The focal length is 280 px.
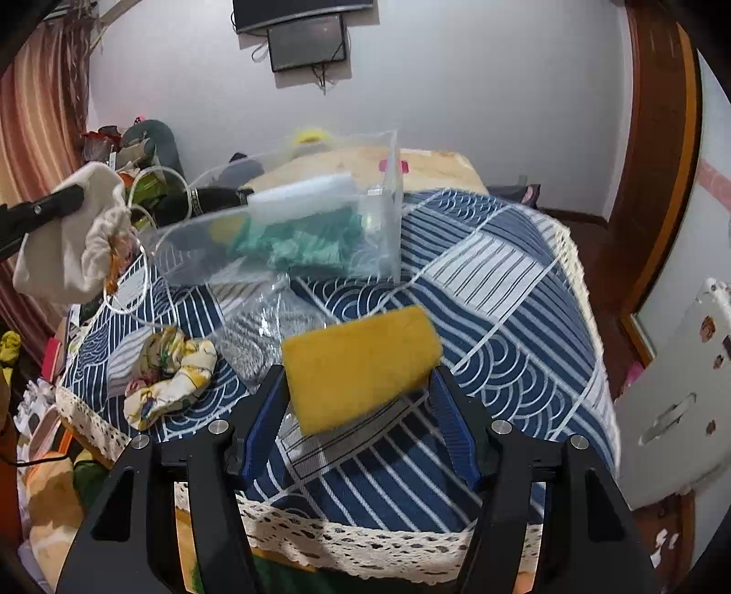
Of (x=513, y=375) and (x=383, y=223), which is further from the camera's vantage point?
(x=383, y=223)

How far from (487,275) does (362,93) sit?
4.858ft

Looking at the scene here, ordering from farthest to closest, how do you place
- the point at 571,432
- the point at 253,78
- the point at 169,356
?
the point at 253,78 > the point at 169,356 > the point at 571,432

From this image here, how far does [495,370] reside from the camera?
148mm

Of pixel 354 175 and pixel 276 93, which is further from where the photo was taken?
pixel 276 93

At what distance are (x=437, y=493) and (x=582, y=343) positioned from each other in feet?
0.433

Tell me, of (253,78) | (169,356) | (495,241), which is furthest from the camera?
(253,78)

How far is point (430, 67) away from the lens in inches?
41.30

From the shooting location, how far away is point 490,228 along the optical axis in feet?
0.745

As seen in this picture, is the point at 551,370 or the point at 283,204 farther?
the point at 283,204

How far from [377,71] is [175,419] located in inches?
63.30

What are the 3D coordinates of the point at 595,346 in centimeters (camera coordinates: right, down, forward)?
(17.9, 3.2, 15.6)

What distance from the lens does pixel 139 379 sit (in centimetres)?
16.3

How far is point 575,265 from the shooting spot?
0.233m

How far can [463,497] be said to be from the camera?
0.106 metres

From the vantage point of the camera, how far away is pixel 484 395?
14.1cm

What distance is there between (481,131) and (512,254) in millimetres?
1541

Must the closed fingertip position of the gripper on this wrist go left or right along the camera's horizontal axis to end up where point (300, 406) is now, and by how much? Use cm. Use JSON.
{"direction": "left", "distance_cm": 2.3}

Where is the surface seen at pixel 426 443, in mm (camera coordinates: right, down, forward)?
(35, 72, 131)

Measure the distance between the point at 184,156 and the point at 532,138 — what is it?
217.8 centimetres

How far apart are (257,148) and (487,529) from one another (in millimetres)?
1791

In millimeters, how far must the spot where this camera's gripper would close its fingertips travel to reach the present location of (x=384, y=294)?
87

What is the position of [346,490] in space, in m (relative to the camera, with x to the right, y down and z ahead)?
(-0.006, 0.092, 0.117)

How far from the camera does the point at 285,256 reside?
21.0 centimetres

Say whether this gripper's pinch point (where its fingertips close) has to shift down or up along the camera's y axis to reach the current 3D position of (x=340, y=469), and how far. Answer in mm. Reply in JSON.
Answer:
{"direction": "down", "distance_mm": 48}

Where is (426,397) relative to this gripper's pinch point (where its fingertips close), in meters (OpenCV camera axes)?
(0.037, 0.015, 0.018)

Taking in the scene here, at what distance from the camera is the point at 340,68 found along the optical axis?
3.573 feet
